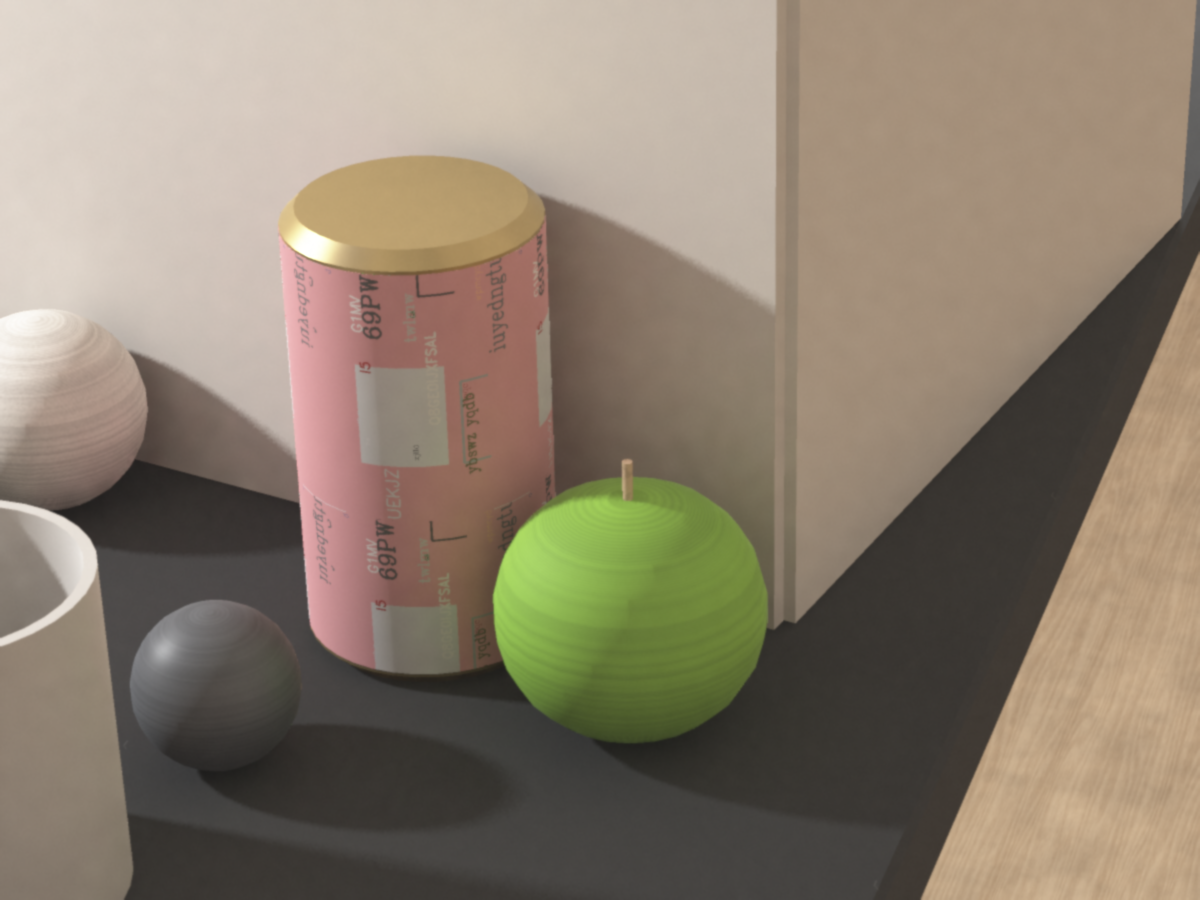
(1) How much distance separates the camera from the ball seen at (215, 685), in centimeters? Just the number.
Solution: 72.6
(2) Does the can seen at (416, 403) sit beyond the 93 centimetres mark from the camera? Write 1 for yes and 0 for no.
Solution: 0
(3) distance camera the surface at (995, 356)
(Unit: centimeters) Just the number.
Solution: 89.7
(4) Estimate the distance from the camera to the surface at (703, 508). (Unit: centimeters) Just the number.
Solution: 74.3
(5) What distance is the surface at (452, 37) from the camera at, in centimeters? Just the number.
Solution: 77.2
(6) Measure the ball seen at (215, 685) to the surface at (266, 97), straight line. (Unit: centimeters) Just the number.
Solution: 17.2
